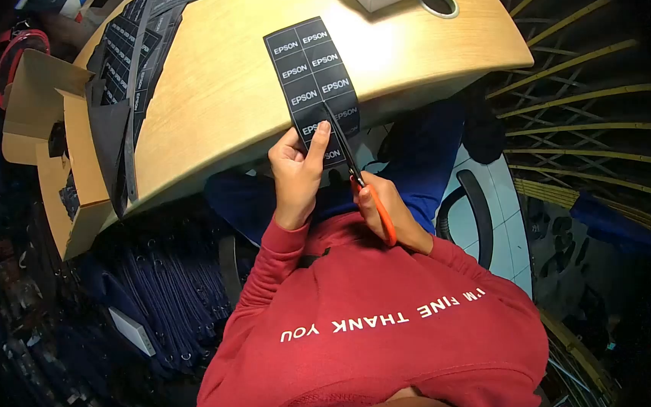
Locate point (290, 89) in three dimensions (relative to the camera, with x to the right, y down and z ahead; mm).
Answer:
(-42, -139, 259)

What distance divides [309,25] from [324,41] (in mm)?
36

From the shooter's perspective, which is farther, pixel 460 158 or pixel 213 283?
pixel 460 158

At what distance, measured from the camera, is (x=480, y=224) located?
43.2 centimetres

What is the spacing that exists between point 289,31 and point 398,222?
0.972 ft

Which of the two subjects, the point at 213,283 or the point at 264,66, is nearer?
the point at 264,66

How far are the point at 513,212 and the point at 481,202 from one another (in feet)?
2.635

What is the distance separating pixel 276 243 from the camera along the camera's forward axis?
0.301 m

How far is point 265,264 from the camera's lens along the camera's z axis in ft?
1.039

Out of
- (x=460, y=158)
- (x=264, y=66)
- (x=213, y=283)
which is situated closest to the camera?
(x=264, y=66)

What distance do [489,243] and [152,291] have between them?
2.855 feet

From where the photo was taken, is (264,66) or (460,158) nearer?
(264,66)

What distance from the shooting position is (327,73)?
0.249 metres

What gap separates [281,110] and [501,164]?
114.1 cm

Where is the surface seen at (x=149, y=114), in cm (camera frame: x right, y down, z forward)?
(-28.6, -14.7, 28.2)

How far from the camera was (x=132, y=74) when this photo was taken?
0.267 meters

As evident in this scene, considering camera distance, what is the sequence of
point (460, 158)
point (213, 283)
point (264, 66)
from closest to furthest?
point (264, 66) < point (213, 283) < point (460, 158)

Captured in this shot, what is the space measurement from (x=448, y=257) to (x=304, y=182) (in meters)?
0.239

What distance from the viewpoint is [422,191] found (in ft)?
1.685

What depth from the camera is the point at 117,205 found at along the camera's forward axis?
11.34 inches

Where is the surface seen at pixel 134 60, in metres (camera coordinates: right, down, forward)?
(-0.357, -0.271, 0.263)

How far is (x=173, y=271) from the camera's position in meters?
0.562

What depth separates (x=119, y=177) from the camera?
289mm
